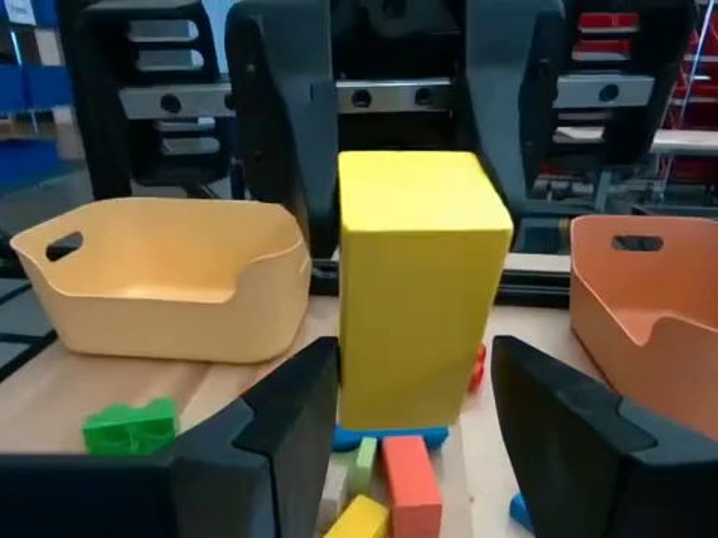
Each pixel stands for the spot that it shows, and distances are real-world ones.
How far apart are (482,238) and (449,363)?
0.105ft

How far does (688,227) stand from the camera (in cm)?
53.2

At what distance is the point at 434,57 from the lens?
15.3 centimetres

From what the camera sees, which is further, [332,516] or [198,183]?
[332,516]

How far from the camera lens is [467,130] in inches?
4.73

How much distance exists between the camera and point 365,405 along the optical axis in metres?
0.11

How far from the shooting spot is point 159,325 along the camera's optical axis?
457 millimetres

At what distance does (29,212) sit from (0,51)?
4.354 feet

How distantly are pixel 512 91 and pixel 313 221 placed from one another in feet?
0.21

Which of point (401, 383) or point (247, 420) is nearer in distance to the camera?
point (247, 420)

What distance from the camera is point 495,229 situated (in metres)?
0.08

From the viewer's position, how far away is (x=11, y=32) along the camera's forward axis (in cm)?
330.7

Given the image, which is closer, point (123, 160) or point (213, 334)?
point (123, 160)

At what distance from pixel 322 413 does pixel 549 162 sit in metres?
0.13

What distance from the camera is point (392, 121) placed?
0.16 metres

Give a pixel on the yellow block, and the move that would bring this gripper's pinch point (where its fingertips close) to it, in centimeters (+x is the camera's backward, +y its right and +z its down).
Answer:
[422, 287], offset (1.9, -0.1, -1.6)

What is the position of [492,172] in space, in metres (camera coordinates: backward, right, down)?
(-0.099, 0.027, -0.020)

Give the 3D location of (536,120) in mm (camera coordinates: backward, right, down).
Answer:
(-143, 53, -44)
